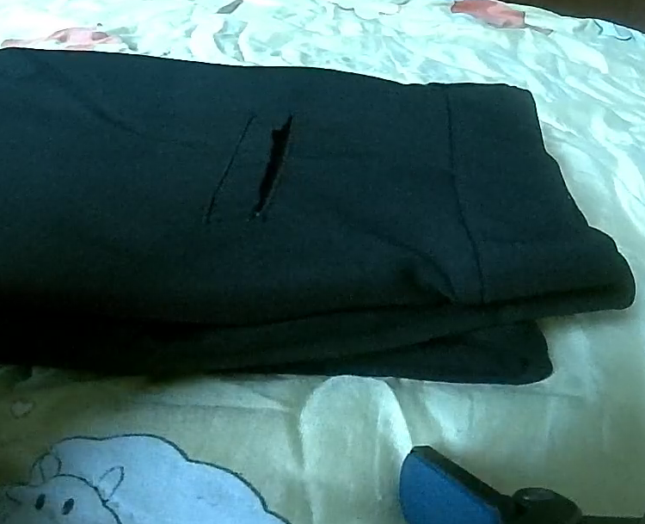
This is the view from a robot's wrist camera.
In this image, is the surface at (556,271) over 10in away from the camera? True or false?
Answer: false
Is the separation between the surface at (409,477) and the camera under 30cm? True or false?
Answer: true
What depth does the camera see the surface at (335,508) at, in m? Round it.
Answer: It's roughly 0.14m from the lens.
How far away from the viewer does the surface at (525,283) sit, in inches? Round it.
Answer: The depth is 7in.
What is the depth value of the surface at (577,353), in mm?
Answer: I'd say 200mm.
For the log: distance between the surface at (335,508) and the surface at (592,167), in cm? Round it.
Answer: Just about 26cm.
